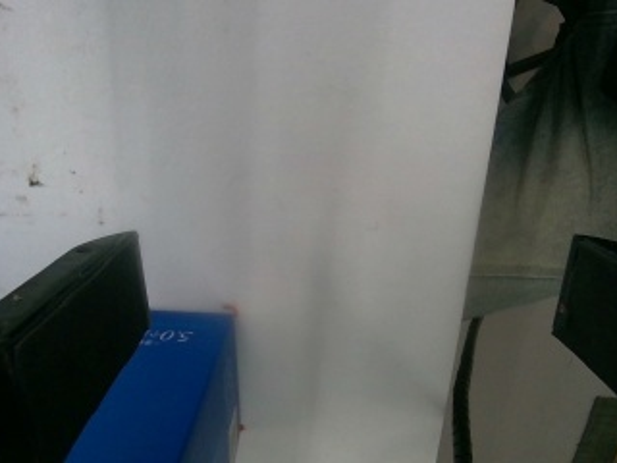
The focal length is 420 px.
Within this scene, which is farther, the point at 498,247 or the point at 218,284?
the point at 498,247

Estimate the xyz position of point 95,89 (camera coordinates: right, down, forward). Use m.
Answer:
(-0.114, -0.075, 0.222)

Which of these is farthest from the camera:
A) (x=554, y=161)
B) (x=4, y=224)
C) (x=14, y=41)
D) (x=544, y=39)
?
(x=544, y=39)

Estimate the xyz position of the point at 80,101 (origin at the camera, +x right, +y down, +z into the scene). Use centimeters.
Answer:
(-12.3, -7.0, 22.4)

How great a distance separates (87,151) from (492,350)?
1.078 meters

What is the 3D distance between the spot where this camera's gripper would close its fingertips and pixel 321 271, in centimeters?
14.1

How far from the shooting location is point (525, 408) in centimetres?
113.2

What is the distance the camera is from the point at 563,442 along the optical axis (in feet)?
3.866

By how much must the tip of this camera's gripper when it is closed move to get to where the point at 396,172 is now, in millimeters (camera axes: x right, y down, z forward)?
(39, -40, 119)

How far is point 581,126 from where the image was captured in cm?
34.6

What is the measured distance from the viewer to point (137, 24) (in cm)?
21.1

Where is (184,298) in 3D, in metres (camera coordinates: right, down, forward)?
(-0.078, 0.042, 0.261)

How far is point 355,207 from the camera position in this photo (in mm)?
240

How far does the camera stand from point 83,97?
8.79 inches

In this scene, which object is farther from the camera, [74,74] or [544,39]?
[544,39]

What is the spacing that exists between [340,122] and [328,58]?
3.3cm

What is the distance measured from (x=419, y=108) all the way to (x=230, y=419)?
21.3 cm

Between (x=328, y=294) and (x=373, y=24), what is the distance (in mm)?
152

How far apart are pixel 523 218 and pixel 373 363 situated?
192mm

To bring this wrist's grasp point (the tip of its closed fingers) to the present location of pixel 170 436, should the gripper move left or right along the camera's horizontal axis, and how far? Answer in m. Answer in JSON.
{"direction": "left", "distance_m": 0.067}

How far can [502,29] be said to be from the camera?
0.209m

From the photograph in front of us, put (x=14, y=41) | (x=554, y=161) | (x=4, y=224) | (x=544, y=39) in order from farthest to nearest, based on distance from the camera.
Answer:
(x=544, y=39) → (x=554, y=161) → (x=4, y=224) → (x=14, y=41)

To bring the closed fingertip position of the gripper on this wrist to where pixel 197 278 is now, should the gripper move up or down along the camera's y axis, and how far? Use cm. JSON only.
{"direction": "down", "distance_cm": 2.1}

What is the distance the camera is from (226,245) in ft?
0.817

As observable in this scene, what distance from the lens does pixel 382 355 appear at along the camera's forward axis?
272 millimetres

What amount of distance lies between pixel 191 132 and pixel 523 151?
0.292 meters

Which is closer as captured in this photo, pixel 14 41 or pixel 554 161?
pixel 14 41
